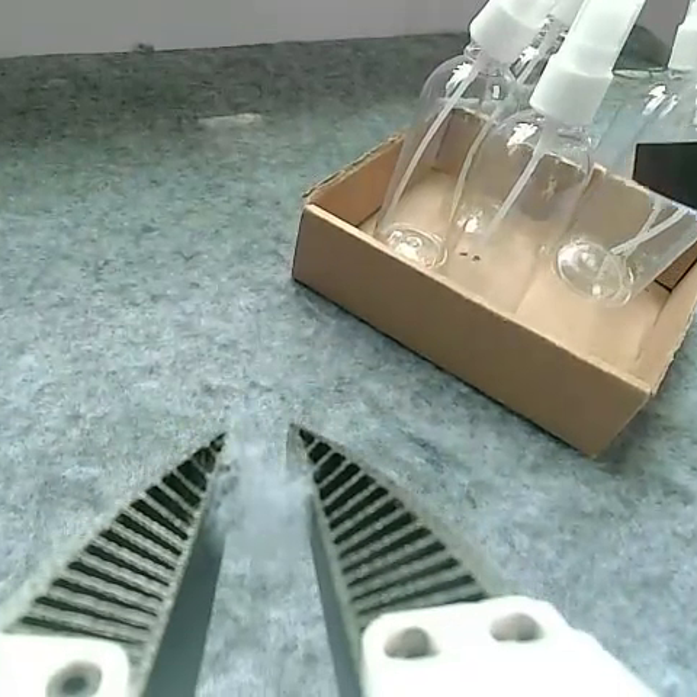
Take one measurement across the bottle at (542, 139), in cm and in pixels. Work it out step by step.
True span ≈ 3.7 cm
Edges: (502, 120), (591, 162)
Span in pixels = √((591 − 502)² + (162 − 120)²) = 98 px
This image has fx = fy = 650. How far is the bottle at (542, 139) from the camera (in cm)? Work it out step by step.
Depth = focal length × true span / span in pixels = 650 × 3.7 / 98 = 24.5 cm
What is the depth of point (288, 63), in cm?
47.0
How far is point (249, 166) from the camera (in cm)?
37.1
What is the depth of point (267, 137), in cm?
39.7
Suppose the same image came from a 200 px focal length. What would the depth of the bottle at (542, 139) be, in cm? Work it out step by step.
Depth = focal length × true span / span in pixels = 200 × 3.7 / 98 = 7.6 cm
